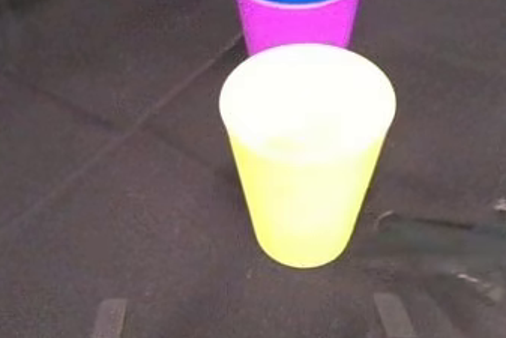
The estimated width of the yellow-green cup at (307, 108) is two inches.
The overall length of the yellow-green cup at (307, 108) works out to four inches.
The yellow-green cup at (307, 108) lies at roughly ten inches from the camera.
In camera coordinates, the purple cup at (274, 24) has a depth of eleven inches.
